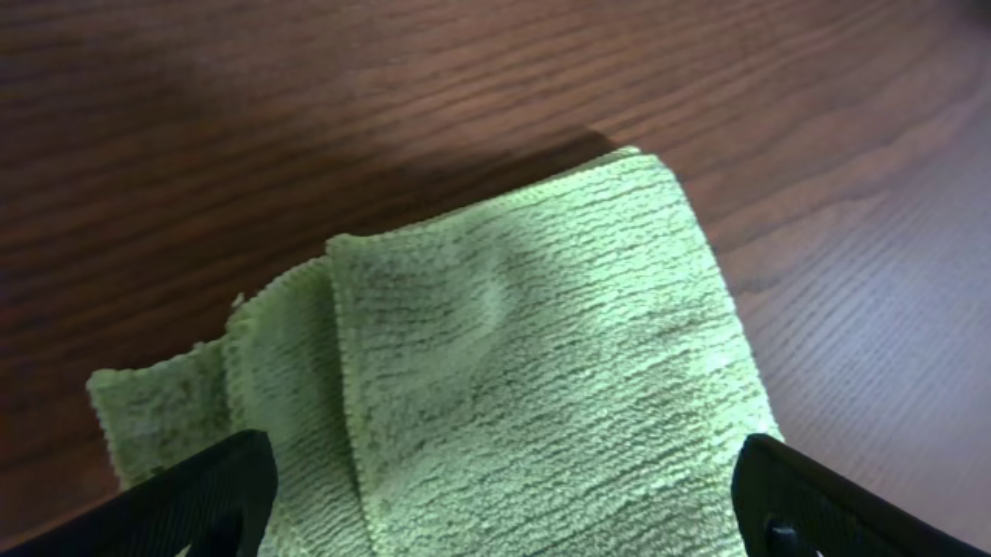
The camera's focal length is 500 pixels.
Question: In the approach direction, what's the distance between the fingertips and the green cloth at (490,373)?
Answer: about 3.2 centimeters

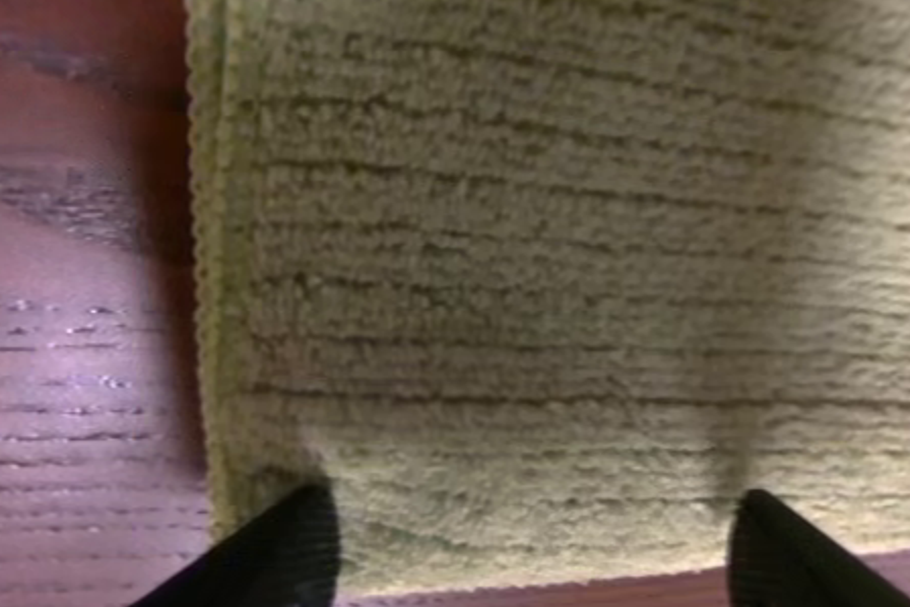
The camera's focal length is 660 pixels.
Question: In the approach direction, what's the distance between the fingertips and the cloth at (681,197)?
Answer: about 1.9 centimeters

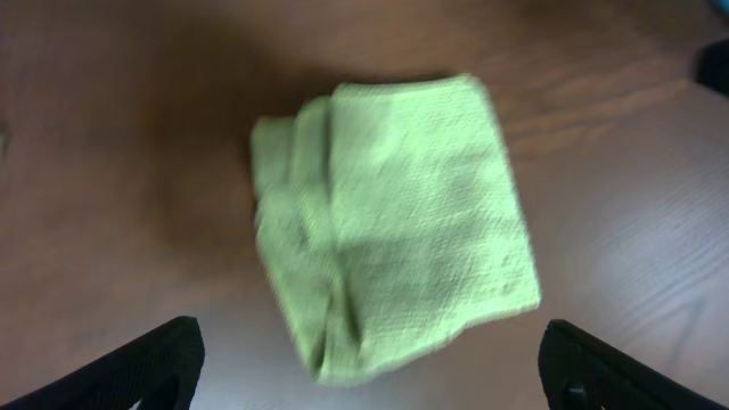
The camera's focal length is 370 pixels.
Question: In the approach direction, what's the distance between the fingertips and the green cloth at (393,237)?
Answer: about 11.8 centimeters

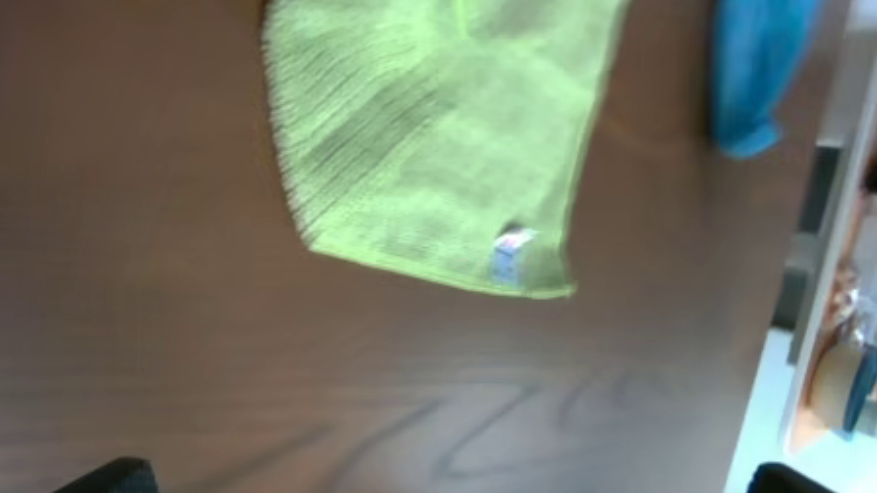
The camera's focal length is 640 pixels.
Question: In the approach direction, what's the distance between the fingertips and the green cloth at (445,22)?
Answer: about 25.2 centimeters

